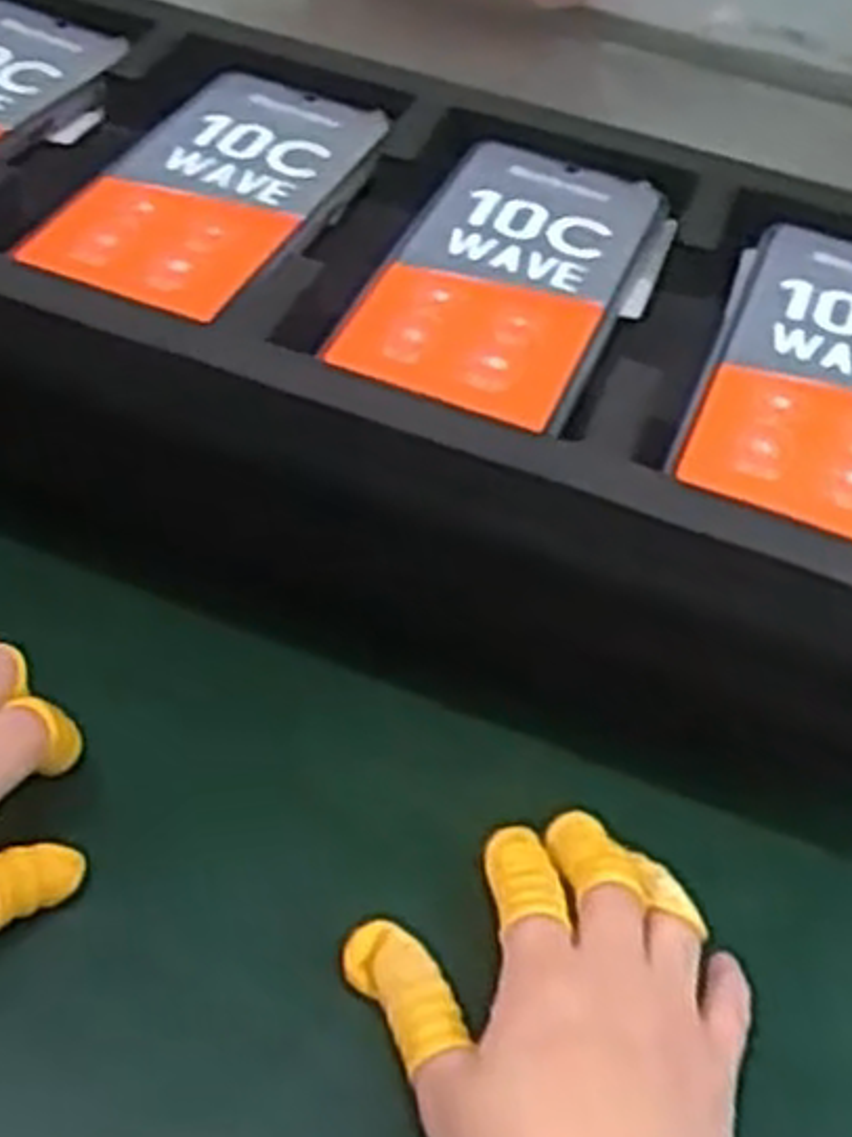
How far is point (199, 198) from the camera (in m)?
0.555
